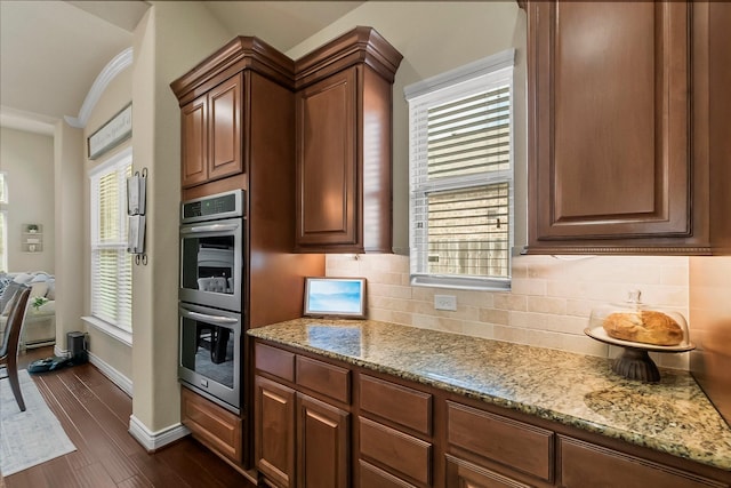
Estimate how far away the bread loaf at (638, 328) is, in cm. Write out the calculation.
Opposite edges: (602, 322), (683, 332)
Real size ≈ 27.7 cm
Apparent size = √((683 - 602)² + (332 - 322)²) = 82 px
Focal length ≈ 320 px
Depth = focal length · real size / apparent size = 320 · 27.7 / 82 = 108.1 cm
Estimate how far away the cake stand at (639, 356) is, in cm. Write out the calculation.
Opposite edges: (584, 330), (693, 350)
Real size ≈ 39.0 cm
Apparent size = √((693 - 584)² + (350 - 330)²) = 111 px
Depth = focal length · real size / apparent size = 320 · 39.0 / 111 = 112.4 cm
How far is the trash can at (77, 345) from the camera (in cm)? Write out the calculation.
Opposite edges: (77, 331), (77, 364)
Real size ≈ 38.5 cm
Apparent size = 364 - 331 = 33 px
Depth = focal length · real size / apparent size = 320 · 38.5 / 33 = 373.3 cm
